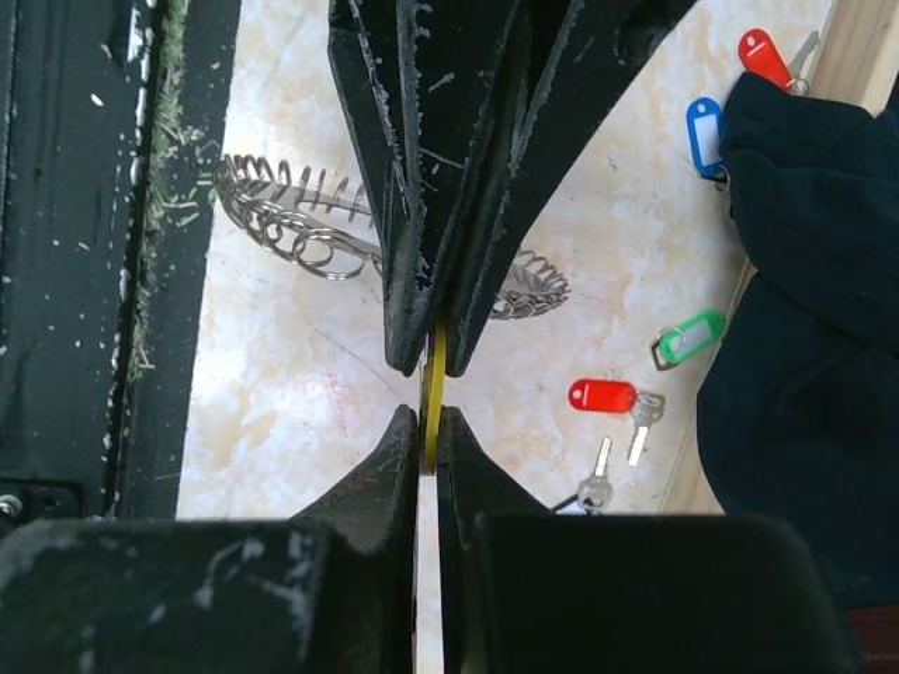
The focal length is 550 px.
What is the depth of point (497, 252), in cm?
10.3
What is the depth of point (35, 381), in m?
0.309
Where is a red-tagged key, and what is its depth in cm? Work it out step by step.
Position in the image: (587, 393)
Edges: (569, 395), (637, 395)
Span in the image = 637 − 569 = 68 px
Actual span ≈ 4.8 cm
Distance = focal length × actual span ÷ span in the image = 550 × 4.8 ÷ 68 = 38.8 cm
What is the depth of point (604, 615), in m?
0.031
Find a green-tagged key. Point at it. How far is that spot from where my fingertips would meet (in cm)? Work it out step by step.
Where the fingertips would meet: at (435, 416), depth ≈ 14.9 cm
Green-tagged key: at (681, 340), depth ≈ 37.4 cm
Ahead = object depth − fingertip depth = 37.4 − 14.9 = 22.5 cm
Right of the fingertips ≈ 16.2 cm
Down from the fingertips ≈ -2.1 cm
Straight-line distance = √(ahead² + right² + down²) = √(22.5² + 16.2² + (-2.1)²) = 27.8 cm
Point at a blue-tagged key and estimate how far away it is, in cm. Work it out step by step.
Position in the image: (704, 113)
Edges: (702, 97), (706, 177)
Span in the image = √((706 − 702)² + (177 − 97)²) = 80 px
Actual span ≈ 5.0 cm
Distance = focal length × actual span ÷ span in the image = 550 × 5.0 ÷ 80 = 34.4 cm
